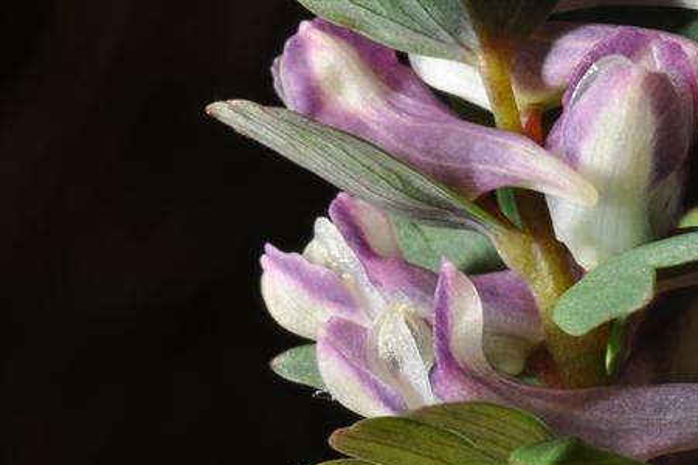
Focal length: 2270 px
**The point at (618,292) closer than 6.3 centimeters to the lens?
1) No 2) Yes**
1) No

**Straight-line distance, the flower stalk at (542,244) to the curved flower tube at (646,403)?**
1.0 centimeters.

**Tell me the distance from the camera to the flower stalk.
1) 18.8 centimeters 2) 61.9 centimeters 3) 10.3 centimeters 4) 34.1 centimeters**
3) 10.3 centimeters

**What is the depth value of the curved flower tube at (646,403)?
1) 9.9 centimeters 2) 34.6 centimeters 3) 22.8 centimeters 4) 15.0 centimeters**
1) 9.9 centimeters

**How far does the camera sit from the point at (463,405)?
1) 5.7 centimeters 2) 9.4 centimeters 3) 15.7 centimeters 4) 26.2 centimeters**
2) 9.4 centimeters

